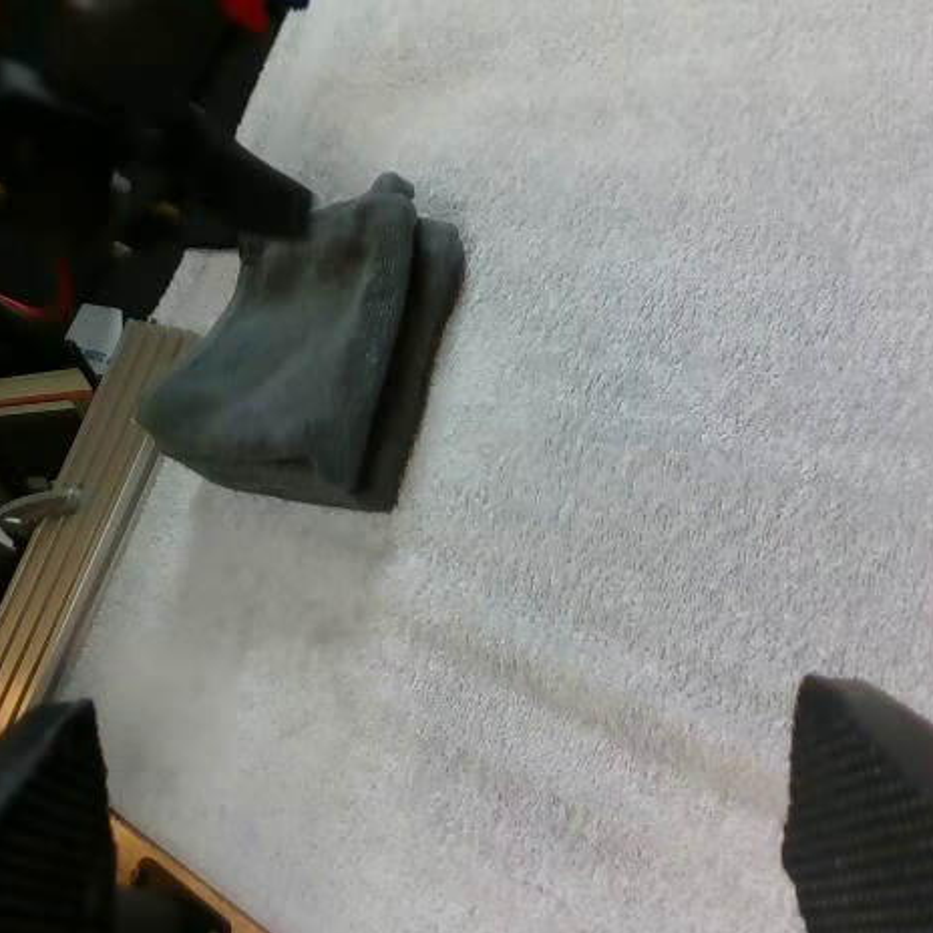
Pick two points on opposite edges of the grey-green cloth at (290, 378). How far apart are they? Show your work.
Physical size ≈ 15.1 cm
Endpoints: (257, 491), (343, 202)
Apparent size = √((343 − 257)² + (491 − 202)²) = 302 px
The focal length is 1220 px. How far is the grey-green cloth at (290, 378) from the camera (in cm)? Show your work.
Distance = focal length × physical size ÷ apparent size = 1220 × 15.1 ÷ 302 = 61.0 cm
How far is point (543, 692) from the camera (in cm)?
49.1
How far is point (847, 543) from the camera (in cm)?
43.0
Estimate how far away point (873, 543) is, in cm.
42.4
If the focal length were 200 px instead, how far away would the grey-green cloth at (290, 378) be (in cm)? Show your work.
Distance = focal length × physical size ÷ apparent size = 200 × 15.1 ÷ 302 = 10.0 cm
